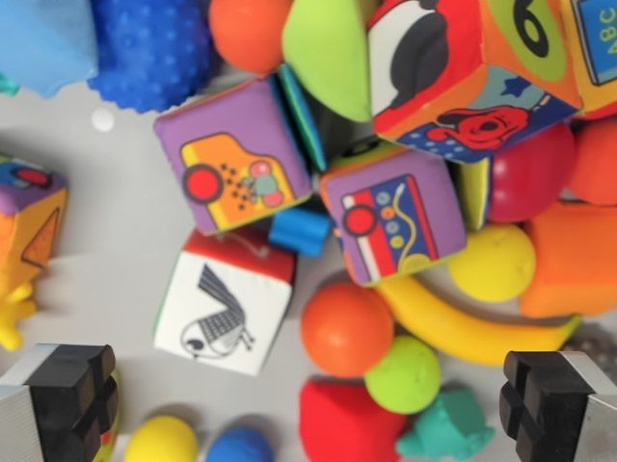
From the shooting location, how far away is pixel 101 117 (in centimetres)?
36.7

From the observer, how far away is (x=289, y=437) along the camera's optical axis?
1.508 ft

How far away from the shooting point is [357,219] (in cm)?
31.4

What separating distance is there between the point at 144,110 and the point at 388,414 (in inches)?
12.10

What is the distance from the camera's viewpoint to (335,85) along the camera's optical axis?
28.5 cm

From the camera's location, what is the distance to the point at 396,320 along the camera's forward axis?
1.319ft

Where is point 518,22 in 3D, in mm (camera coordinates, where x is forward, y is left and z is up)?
(231, -95, 99)

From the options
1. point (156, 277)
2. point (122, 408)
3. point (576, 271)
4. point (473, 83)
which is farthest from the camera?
point (122, 408)

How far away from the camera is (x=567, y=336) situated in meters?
0.403

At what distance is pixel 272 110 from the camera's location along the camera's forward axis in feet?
0.950

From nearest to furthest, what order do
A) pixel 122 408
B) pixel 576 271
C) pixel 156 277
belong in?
1. pixel 576 271
2. pixel 156 277
3. pixel 122 408

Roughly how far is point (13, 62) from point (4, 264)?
135 millimetres

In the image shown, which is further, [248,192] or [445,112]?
[248,192]

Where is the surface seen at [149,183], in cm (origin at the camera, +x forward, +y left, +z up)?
(38.3, 13.0, 3.9)

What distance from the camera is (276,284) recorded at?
0.326 m

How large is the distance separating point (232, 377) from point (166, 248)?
133 millimetres

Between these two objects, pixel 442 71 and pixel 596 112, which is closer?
pixel 442 71

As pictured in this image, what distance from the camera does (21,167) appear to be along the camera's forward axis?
0.355 meters

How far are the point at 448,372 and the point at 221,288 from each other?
234mm

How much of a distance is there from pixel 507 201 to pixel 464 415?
0.642 ft

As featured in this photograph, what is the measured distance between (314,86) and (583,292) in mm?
253

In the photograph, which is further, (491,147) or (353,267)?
(353,267)

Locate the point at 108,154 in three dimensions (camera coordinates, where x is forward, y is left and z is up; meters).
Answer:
(0.375, 0.159, 0.060)
